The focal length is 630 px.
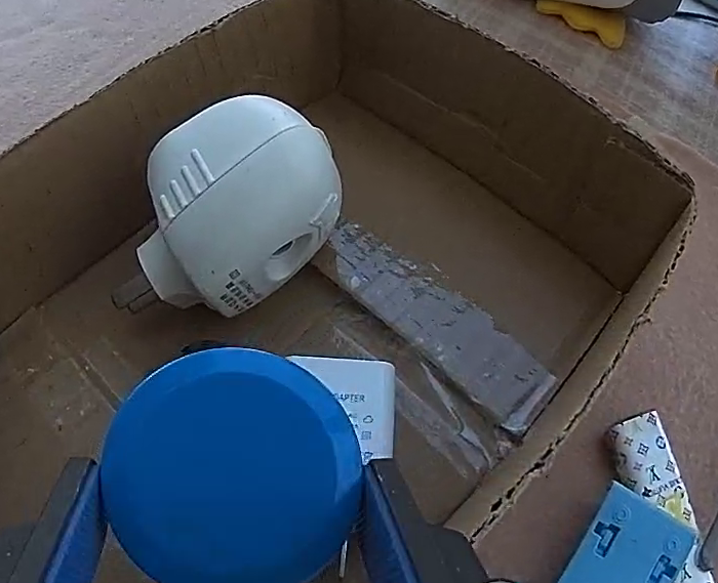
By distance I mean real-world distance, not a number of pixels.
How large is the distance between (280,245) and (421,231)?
0.07 m

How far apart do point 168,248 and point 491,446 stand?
11.8 cm

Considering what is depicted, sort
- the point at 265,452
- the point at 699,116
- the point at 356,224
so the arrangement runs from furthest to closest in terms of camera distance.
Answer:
1. the point at 699,116
2. the point at 356,224
3. the point at 265,452

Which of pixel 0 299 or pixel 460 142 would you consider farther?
pixel 460 142

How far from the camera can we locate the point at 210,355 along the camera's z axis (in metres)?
0.11

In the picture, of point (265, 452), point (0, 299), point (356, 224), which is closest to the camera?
point (265, 452)

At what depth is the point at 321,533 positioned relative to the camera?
0.11 meters

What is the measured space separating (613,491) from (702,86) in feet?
0.85

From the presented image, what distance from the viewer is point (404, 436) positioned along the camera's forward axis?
19.6cm

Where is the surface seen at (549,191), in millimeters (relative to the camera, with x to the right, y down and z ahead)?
(73, -37, 230)

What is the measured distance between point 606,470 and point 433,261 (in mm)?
97

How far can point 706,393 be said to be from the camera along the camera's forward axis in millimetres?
217

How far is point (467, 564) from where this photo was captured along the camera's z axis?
3.47 inches

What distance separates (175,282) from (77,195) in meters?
0.06

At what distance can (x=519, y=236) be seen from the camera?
24.0cm

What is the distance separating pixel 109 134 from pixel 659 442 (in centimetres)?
21.4

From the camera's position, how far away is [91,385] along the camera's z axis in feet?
0.64

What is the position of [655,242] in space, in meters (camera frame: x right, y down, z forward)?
(0.104, -0.017, 0.203)

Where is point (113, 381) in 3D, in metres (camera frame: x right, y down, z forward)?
(-0.081, 0.030, 0.198)

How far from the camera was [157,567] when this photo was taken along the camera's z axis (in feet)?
0.33

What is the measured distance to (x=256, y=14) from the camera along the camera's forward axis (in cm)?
22.1

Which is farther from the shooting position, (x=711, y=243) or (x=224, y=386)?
(x=711, y=243)

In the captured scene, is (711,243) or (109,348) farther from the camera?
(711,243)
